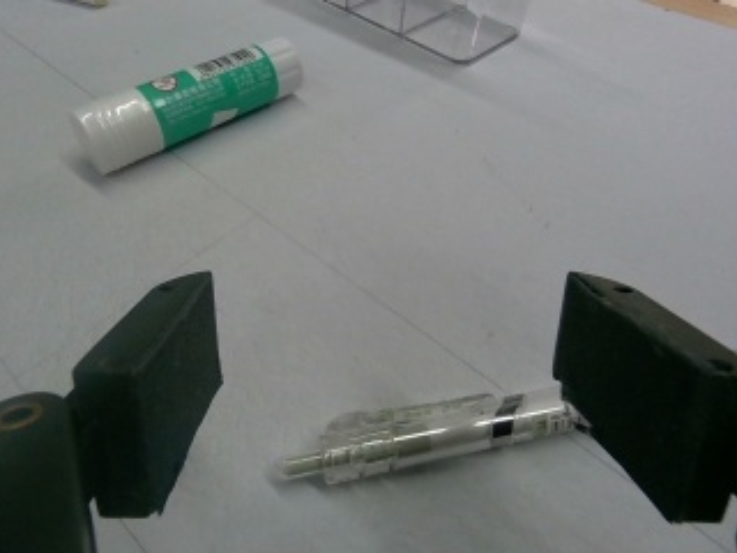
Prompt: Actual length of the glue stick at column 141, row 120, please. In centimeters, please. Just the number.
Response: 9.6

